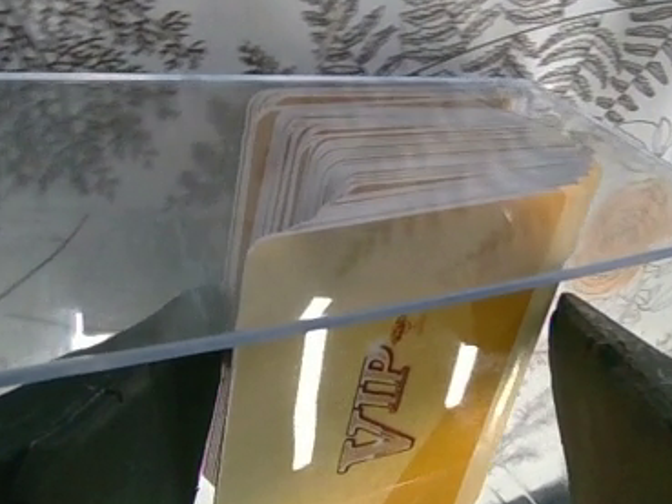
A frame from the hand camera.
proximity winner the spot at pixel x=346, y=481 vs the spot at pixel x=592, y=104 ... The spot at pixel x=346, y=481.
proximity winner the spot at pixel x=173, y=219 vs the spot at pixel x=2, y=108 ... The spot at pixel x=2, y=108.
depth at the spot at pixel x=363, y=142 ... 13 cm.
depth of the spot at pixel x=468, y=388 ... 14 cm.
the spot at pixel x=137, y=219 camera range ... 14 cm.
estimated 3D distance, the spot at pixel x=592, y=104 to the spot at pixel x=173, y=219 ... 10 cm.
